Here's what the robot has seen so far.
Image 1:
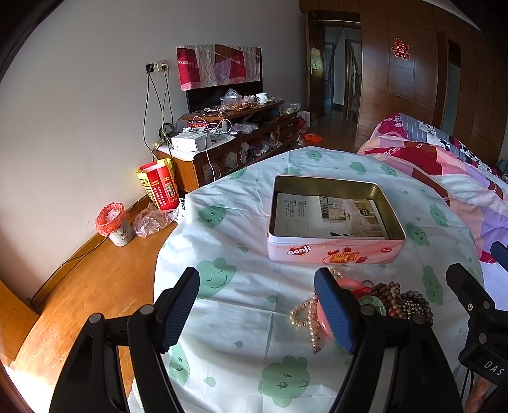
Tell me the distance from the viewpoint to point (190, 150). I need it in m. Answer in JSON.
{"result_m": 1.030}
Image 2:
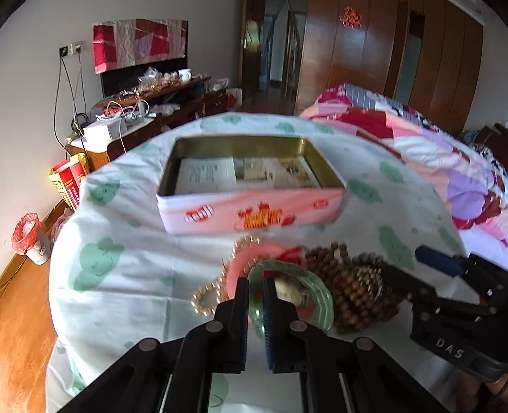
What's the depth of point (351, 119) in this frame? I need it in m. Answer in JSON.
{"result_m": 0.771}
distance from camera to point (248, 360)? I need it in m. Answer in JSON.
{"result_m": 0.118}
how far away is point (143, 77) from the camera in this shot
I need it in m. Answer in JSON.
{"result_m": 1.135}
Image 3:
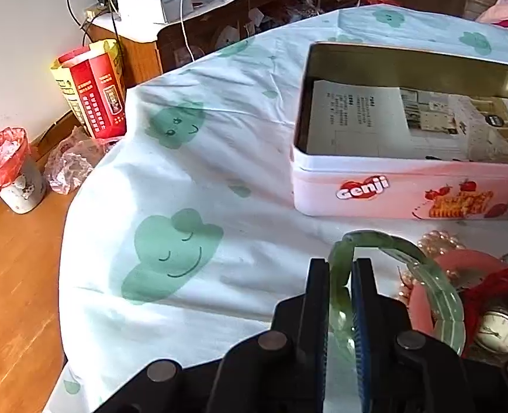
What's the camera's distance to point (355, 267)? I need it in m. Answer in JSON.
{"result_m": 0.110}
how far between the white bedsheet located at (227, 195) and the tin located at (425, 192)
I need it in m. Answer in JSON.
{"result_m": 0.117}
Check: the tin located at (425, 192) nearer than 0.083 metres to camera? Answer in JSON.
{"result": false}
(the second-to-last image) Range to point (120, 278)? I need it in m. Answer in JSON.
{"result_m": 0.153}
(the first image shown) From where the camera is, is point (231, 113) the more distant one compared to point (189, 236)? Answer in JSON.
{"result": true}
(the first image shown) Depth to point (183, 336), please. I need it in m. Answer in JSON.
{"result_m": 0.170}
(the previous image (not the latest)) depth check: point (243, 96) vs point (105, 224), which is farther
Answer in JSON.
{"result": "point (243, 96)"}
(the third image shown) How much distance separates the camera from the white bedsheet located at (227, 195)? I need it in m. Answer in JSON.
{"result_m": 0.220}
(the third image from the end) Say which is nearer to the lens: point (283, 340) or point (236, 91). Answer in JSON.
{"result": "point (283, 340)"}
